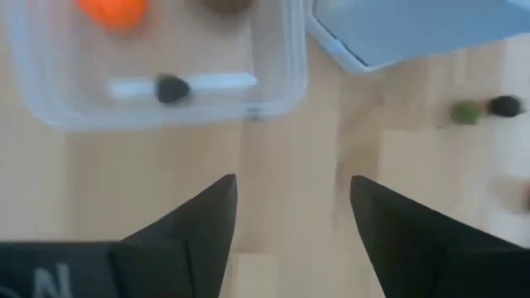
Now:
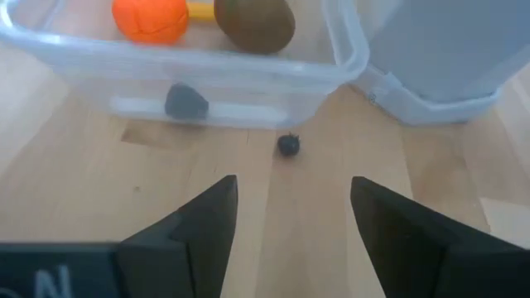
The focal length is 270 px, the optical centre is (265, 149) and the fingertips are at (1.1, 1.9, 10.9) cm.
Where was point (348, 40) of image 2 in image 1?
[293, 62]
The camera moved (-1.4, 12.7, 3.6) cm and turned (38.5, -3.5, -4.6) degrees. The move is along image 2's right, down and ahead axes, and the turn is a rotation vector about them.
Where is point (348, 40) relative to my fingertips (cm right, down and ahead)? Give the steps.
Match in image 1: (293, 62)
Lens distortion: small
Without the rotation = (293, 62) rotated by (-38.5, 3.5, 4.6) degrees = (311, 254)
Shift in y = 254 - 40 = 214 px
Pixels from centre = 254 - 149 = 105 px
Depth = (focal length × move down - pixels from centre × move ahead) / shift = (270 × 12.7 - 105 × 3.6) / 214 = (3429 - 378) / 214 = 3051 / 214 = 14.3 cm
Right of the camera = (x - centre x) × depth / focal length = (348 - 265) × 14.3 / 270 = 4.4 cm
Down from the camera = (y - centre y) × depth / focal length = (40 - 149) × 14.3 / 270 = -5.8 cm
From the fingertips = (right, down, depth) - fingertips = (4.4, -5.8, 14.3) - (1.1, 1.9, 10.9) = (3.3, -7.7, 3.4) cm
Between the fingers? no
